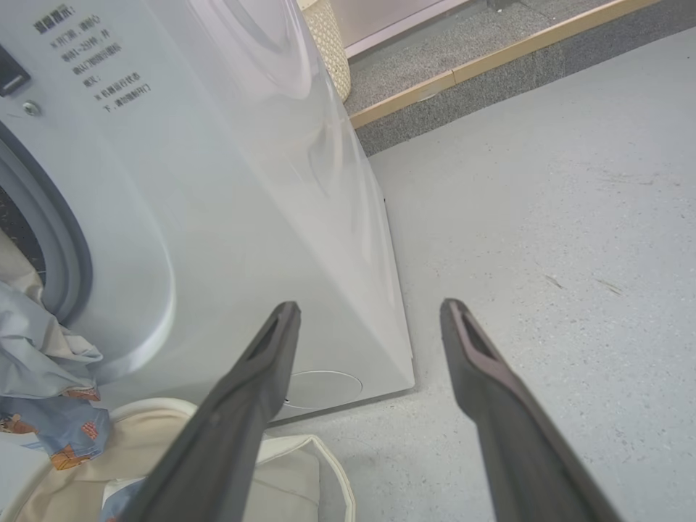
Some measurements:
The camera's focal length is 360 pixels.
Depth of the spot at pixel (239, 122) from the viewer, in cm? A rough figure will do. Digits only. 21
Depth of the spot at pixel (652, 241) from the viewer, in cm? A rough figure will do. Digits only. 45
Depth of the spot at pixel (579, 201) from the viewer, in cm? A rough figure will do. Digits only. 54
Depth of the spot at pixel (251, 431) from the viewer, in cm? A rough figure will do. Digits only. 7
